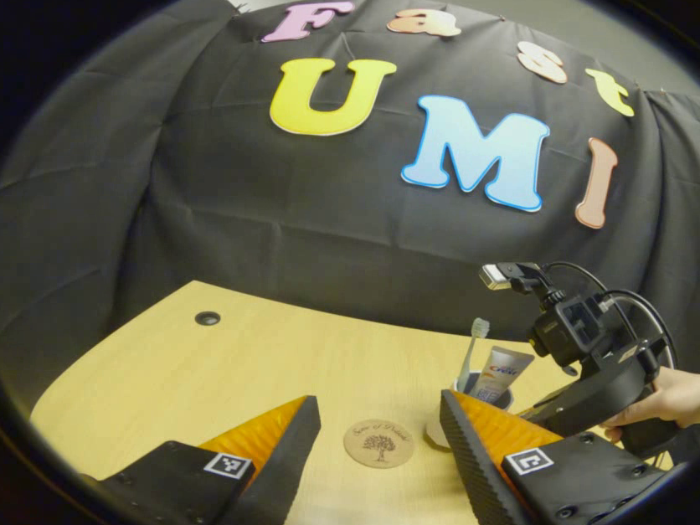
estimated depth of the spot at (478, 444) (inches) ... 2.8
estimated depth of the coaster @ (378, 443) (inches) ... 12.4
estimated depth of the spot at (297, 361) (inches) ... 19.5
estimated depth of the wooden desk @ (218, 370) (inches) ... 16.2
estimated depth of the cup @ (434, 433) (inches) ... 12.6
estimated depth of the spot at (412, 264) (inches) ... 29.8
